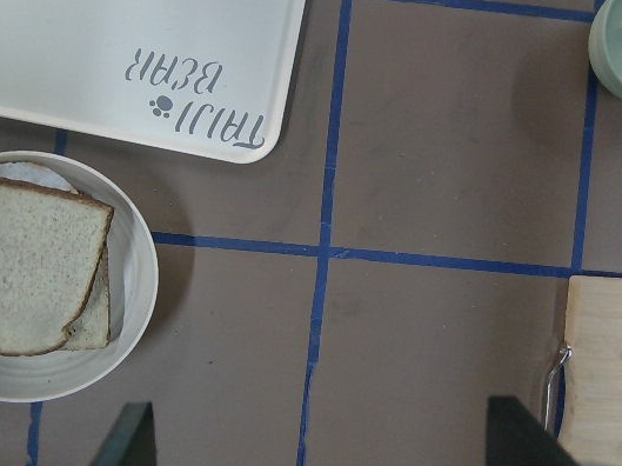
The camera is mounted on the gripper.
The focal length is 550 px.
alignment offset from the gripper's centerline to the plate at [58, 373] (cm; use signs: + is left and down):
+20, +12
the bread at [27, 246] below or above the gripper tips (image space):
above
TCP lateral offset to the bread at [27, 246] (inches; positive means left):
+8
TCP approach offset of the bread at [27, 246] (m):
0.28
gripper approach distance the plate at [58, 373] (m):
0.30
